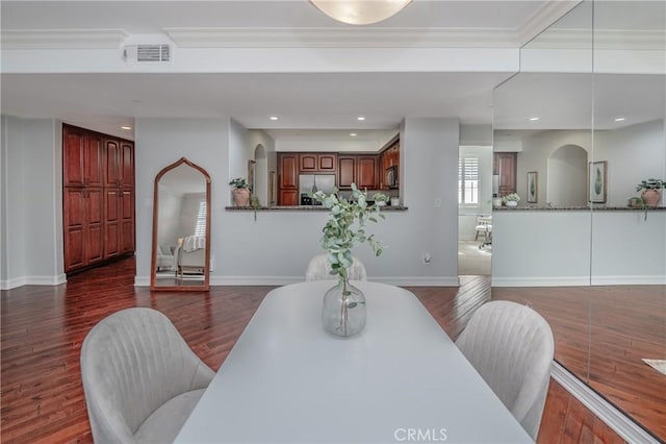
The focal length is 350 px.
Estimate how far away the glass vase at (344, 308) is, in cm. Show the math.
Edges: (344, 279), (344, 337)
True span ≈ 21.4 cm
Apparent span = 337 - 279 = 58 px
Distance = focal length × true span / apparent span = 350 × 21.4 / 58 = 129.1 cm
